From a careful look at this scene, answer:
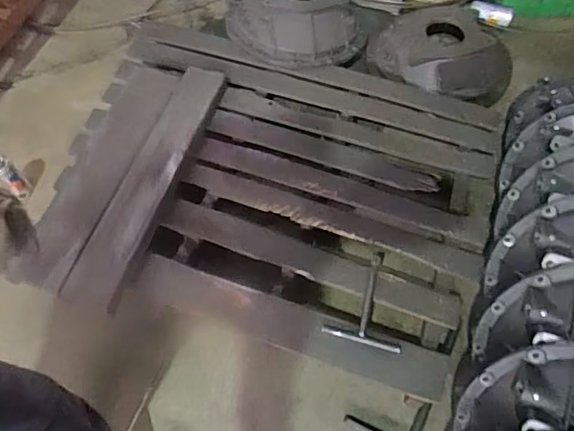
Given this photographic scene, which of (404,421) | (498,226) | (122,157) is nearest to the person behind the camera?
(404,421)

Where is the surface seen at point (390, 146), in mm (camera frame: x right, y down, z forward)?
(274, -182, 1337)

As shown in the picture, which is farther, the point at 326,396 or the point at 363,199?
the point at 363,199

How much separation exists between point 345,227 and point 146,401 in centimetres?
58.8

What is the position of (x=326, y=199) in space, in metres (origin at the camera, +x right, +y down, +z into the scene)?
(0.098, -0.039, 1.254)

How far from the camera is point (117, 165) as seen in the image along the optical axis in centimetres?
127.1

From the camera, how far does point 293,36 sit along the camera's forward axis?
1.442 meters

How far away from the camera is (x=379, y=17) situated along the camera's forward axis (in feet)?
5.453

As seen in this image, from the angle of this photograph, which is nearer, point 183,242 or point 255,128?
point 183,242

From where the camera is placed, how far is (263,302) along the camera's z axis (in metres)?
1.126

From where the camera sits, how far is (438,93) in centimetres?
140.8

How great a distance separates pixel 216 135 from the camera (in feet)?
4.431

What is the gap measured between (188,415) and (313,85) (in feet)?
3.000

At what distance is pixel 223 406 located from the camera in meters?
1.072

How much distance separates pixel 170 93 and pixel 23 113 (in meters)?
0.475

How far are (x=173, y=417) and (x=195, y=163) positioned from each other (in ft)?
2.002

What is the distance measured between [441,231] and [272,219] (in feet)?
1.320

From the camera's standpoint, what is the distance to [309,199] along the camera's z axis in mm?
1256

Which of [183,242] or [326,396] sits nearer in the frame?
[326,396]

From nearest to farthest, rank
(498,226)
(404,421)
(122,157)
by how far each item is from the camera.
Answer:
(404,421) < (498,226) < (122,157)

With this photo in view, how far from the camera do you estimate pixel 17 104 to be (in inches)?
59.83

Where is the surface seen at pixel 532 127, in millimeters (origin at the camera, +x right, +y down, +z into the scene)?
(590, -211, 1215)

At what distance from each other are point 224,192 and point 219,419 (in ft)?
1.734
